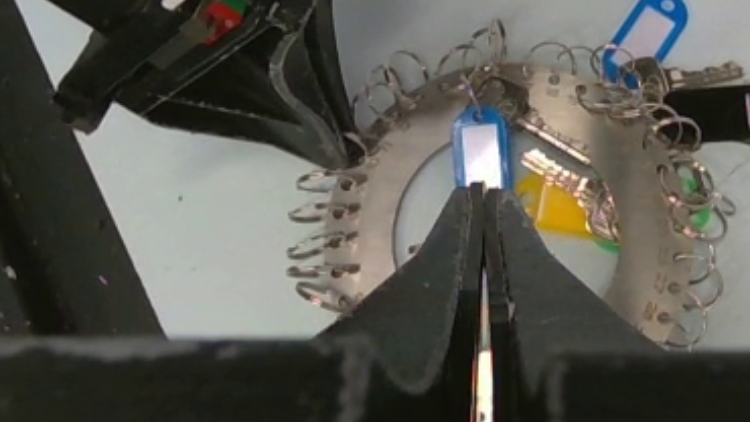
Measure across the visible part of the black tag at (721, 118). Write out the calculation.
Actual span ~ 2.3 cm
Edge pixels: (721, 86), (721, 141)
Span in pixels = 141 - 86 = 55 px
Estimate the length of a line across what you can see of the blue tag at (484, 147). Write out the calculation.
Actual span ~ 2.3 cm
Edge pixels: (453, 147), (509, 147)
Span in pixels = 509 - 453 = 56 px
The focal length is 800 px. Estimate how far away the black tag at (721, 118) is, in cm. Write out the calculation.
Depth = focal length * actual span / span in pixels = 800 * 2.3 / 55 = 33.5 cm
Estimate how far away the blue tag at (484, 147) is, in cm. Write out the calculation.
Depth = focal length * actual span / span in pixels = 800 * 2.3 / 56 = 32.9 cm
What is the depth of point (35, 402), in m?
0.033
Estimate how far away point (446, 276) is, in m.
0.099
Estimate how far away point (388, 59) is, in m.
0.336
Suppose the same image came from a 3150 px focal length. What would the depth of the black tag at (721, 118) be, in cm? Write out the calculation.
Depth = focal length * actual span / span in pixels = 3150 * 2.3 / 55 = 131.7 cm
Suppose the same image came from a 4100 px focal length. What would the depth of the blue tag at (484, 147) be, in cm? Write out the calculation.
Depth = focal length * actual span / span in pixels = 4100 * 2.3 / 56 = 168.4 cm
